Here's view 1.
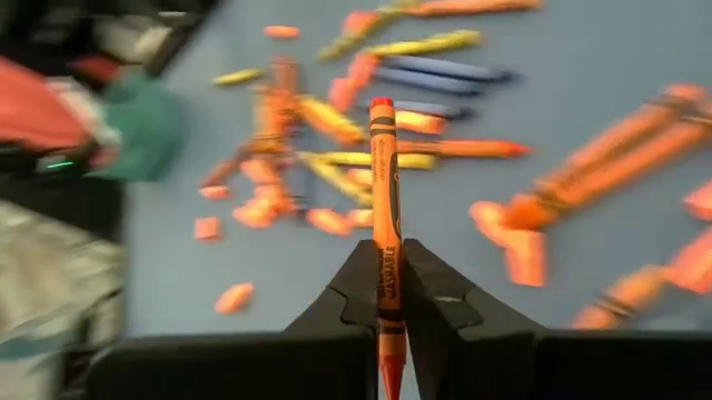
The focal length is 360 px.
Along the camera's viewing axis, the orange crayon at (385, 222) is 0.100 m out.
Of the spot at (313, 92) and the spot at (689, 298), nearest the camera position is the spot at (689, 298).
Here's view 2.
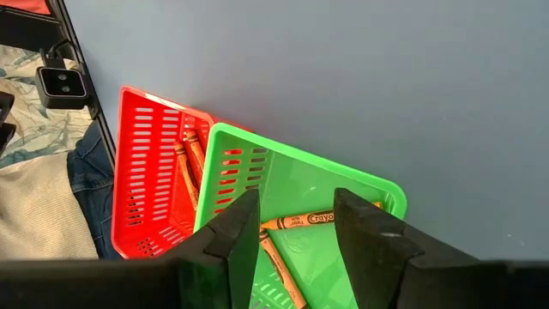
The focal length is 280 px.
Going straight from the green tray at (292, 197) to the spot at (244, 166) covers 0.043 m.
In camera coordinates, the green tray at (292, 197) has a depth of 0.206 m.
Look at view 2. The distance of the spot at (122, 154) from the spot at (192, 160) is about 0.060 m.
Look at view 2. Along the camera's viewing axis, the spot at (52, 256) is 0.555 m out.
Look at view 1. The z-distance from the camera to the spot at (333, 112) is 0.277 m.
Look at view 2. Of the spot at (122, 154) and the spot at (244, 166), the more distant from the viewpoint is the spot at (122, 154).
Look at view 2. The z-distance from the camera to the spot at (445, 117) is 0.148 m.
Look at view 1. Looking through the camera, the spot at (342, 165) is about 0.261 m away.
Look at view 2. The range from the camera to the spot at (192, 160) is 0.265 m.
